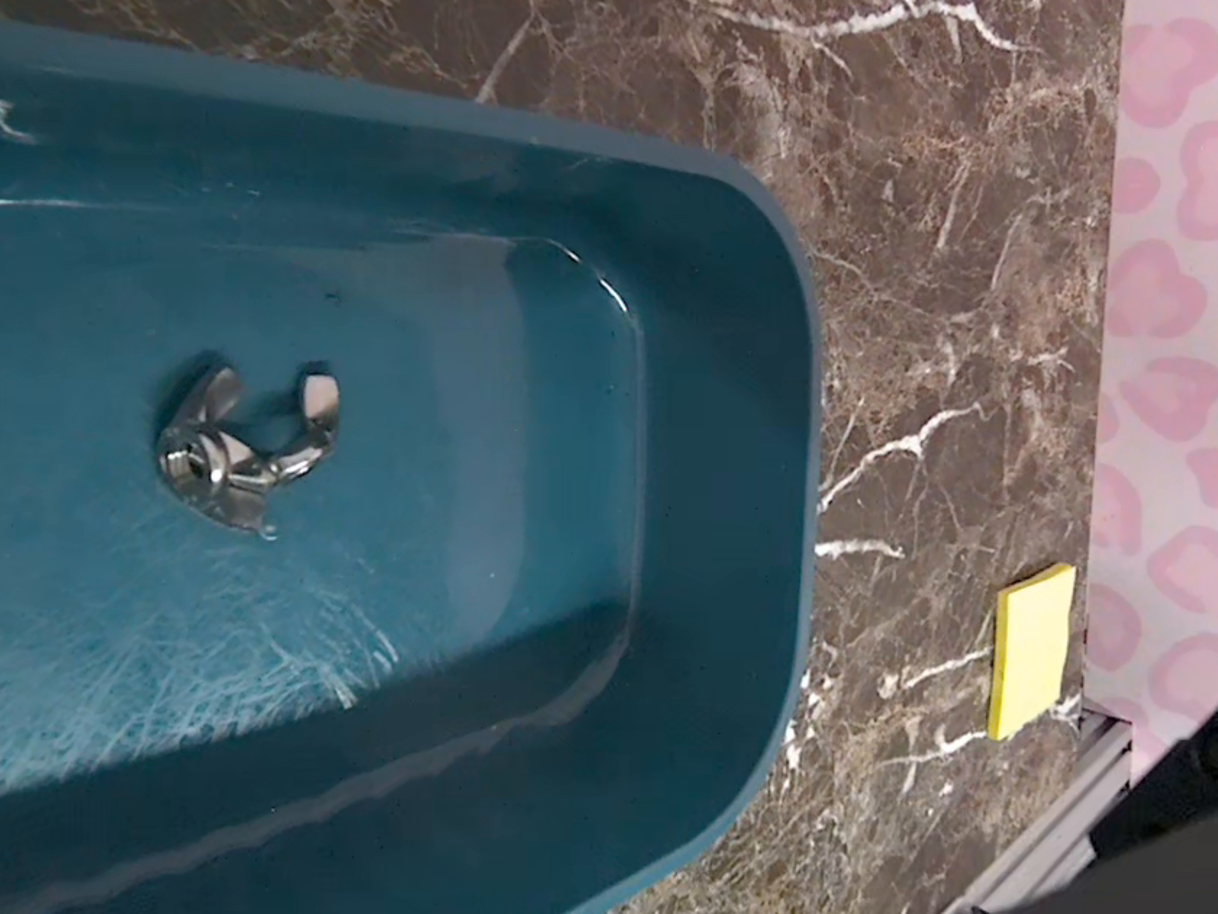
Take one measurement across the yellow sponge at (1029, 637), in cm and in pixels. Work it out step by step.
Physical span ≈ 8.4 cm
Endpoints: (1018, 729), (1038, 573)
Span in pixels = √((1038 − 1018)² + (729 − 573)²) = 157 px
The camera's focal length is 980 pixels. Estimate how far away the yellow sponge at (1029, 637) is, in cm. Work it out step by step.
Distance = focal length × physical span ÷ span in pixels = 980 × 8.4 ÷ 157 = 52.4 cm
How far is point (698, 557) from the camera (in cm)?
29.2
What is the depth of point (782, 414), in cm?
26.9
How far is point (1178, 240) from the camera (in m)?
0.627
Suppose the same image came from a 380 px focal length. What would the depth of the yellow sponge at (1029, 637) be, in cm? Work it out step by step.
Distance = focal length × physical span ÷ span in pixels = 380 × 8.4 ÷ 157 = 20.3 cm
